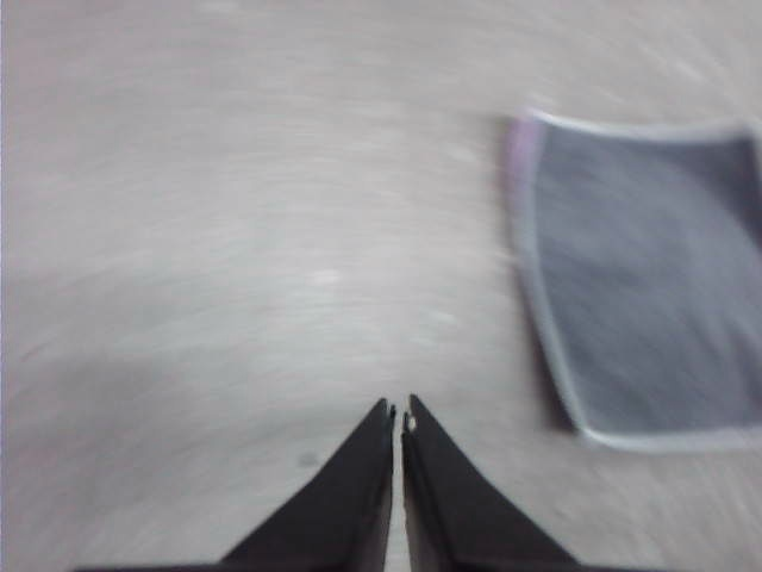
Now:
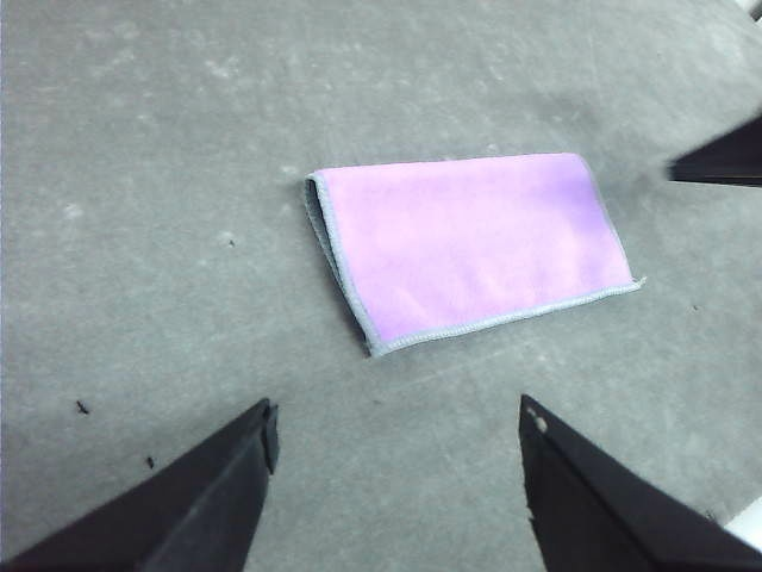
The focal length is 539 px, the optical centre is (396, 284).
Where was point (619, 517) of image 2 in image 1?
on the gripper
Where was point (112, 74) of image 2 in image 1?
[375, 153]
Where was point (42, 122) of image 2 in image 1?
[317, 192]
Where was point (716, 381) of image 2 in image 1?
out of view
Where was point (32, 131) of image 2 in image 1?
[309, 200]
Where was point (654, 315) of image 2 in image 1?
out of view
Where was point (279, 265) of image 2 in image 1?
[490, 355]
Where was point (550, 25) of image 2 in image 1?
out of view
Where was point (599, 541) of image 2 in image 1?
on the gripper
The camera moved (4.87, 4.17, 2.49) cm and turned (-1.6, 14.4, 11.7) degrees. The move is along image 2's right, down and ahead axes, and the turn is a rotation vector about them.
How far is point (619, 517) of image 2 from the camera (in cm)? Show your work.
Match in image 1: it moves with the camera, so can't triangulate
Depth by eye ≈ 8.0 cm
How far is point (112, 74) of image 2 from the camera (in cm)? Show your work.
Match in image 1: (375, 153)
Lens distortion: small
Without the rotation = (375, 153) rotated by (1.6, -14.4, -11.7) degrees = (205, 152)
Disparity in x = 205 - 112 = 93 px
Pixels from centre = 205 - 396 = -191 px
Depth = (focal length × move right - pixels from centre × move ahead) / disparity = (539 × 4.87 - (-191) × 2.49) / 93 = (2624.93 - (-475.59)) / 93 = 3100.52 / 93 = 33.3 cm
